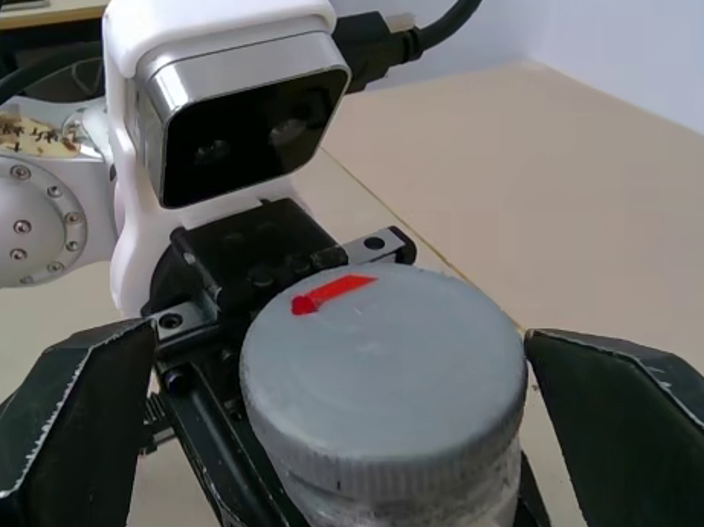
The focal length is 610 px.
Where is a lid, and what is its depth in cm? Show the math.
Location: (384, 364)
Opposite edges: (242, 382), (526, 382)
Apparent span = 526 - 242 = 284 px
Real span ≈ 4.5 cm
Depth = focal length * real span / apparent span = 610 * 4.5 / 284 = 9.7 cm
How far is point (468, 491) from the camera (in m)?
0.092
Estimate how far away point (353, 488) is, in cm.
8.8
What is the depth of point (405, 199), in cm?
55.8
